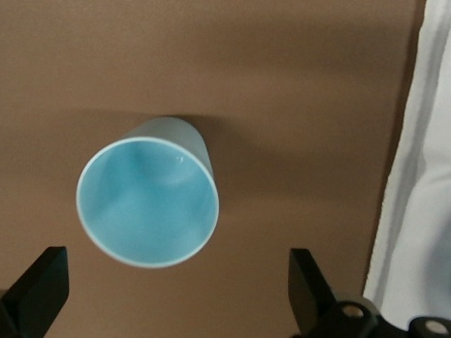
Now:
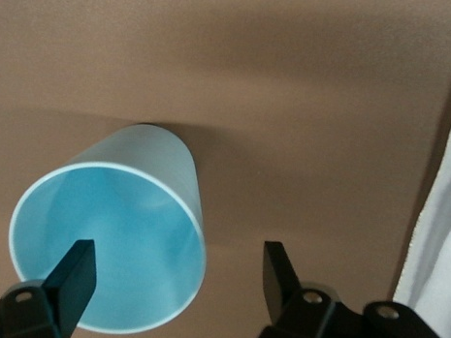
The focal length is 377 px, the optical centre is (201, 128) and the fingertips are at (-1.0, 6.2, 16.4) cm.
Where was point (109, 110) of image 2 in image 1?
[136, 107]
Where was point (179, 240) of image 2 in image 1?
[199, 200]
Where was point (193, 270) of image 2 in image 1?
[210, 216]
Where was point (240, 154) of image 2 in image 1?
[241, 137]
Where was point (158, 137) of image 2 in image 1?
[177, 125]
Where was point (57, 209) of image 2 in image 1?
[104, 181]
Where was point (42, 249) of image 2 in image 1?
[97, 211]
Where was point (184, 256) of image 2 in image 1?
[202, 210]
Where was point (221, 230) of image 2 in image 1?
[230, 199]
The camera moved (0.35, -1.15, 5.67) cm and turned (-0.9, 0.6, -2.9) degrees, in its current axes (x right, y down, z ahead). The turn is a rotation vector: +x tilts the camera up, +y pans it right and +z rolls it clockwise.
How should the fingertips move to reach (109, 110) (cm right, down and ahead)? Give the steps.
Same point in image 1: (136, 107)
Lens distortion: small
Without the rotation = (136, 107) rotated by (0.9, -0.6, 2.9) degrees = (133, 98)
Shift in x = 133 − 109 = 24 px
Pixels from centre = 133 − 201 = -68 px
Depth = (focal length × move right − pixels from centre × move ahead) ÷ shift = (377 × 0.35 − (-68) × 5.67) ÷ 24 = (131.95 − (-385.56)) ÷ 24 = 517.51 ÷ 24 = 21.6 cm
Right of the camera = (x − centre x) × depth ÷ focal length = (109 − 201) × 21.6 ÷ 377 = -5.3 cm
Down from the camera = (y − centre y) × depth ÷ focal length = (110 − 128) × 21.6 ÷ 377 = -1.0 cm
From the fingertips = (right, down, depth) − fingertips = (-5.3, -1.0, 21.6) − (-1.0, 6.2, 16.4) = (-4.3, -7.2, 5.2) cm
If I closed now, would that point be between the fingertips? no
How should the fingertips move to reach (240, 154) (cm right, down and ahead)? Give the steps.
Same point in image 1: (241, 137)
Lens distortion: small
Without the rotation = (241, 137) rotated by (0.9, -0.6, 2.9) degrees = (237, 133)
Shift in y = 133 − 154 = -21 px
Pixels from centre = 133 − 128 = 5 px
Depth = (focal length × move down − pixels from centre × move ahead) ÷ shift = (377 × (-1.15) − 5 × 5.67) ÷ (-21) = (-433.55 − 28.35) ÷ (-21) = -461.9 ÷ (-21) = 22.0 cm
Right of the camera = (x − centre x) × depth ÷ focal length = (240 − 201) × 22.0 ÷ 377 = 2.3 cm
Down from the camera = (y − centre y) × depth ÷ focal length = (154 − 128) × 22.0 ÷ 377 = 1.5 cm
From the fingertips = (right, down, depth) − fingertips = (2.3, 1.5, 22.0) − (-1.0, 6.2, 16.4) = (3.3, -4.7, 5.6) cm
If I closed now, would that point be between the fingertips? no
